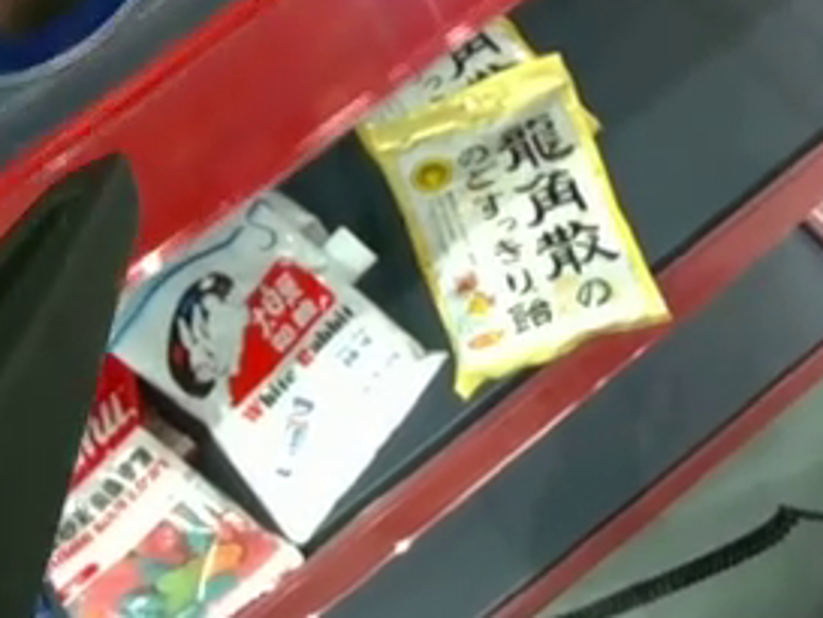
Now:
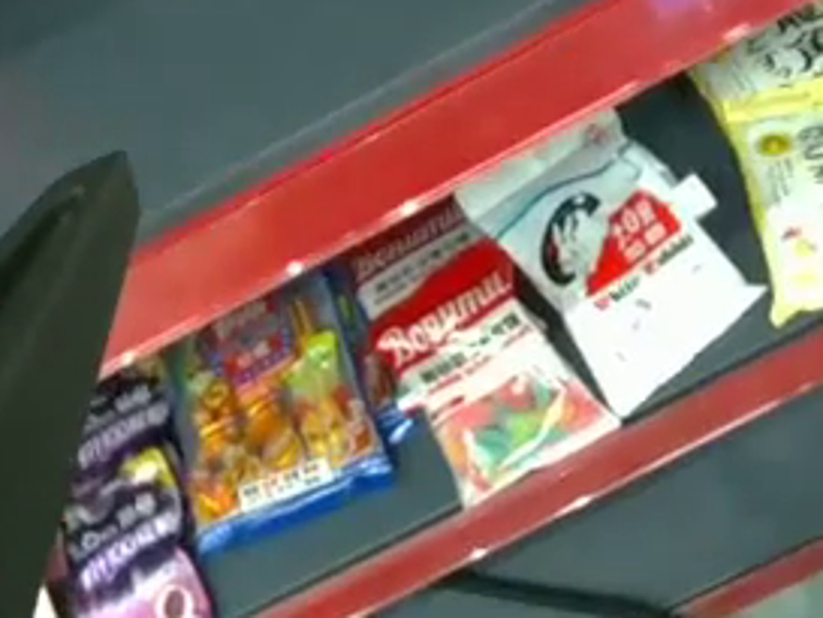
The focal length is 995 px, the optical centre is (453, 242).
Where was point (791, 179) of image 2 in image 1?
[456, 217]
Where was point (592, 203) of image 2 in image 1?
[223, 285]
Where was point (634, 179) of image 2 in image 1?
[270, 247]
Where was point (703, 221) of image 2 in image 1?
[363, 285]
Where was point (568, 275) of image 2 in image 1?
[205, 383]
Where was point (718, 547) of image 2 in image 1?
[460, 591]
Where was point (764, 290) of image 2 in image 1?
[444, 360]
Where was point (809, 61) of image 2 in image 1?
[460, 66]
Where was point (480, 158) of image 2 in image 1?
out of view
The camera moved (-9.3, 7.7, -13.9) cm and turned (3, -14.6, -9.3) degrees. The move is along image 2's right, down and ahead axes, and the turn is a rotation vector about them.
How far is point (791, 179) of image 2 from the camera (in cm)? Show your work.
Same point in image 1: (456, 217)
Lens distortion: small
Corrected for the turn = (456, 217) rotated by (-3, 14.6, 9.3) degrees = (714, 291)
Shift in y = 291 - 179 = 112 px
Pixels from centre = 291 - 242 = 49 px
Depth = (focal length * move down - pixels from centre * move ahead) / shift = (995 * 7.7 - 49 * (-13.9)) / 112 = (7661.5 - (-681.1)) / 112 = 8342.6 / 112 = 74.5 cm
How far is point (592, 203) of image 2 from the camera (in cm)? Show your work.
Same point in image 1: (223, 285)
Lens distortion: small
Corrected for the turn = (223, 285) rotated by (-3, 14.6, 9.3) degrees = (471, 319)
Shift in x = 471 - 592 = -121 px
Pixels from centre = 471 - 453 = 18 px
Depth = (focal length * move right - pixels from centre * move ahead) / shift = (995 * (-9.3) - 18 * (-13.9)) / (-121) = (-9253.5 - (-250.2)) / (-121) = -9003.3 / (-121) = 74.4 cm
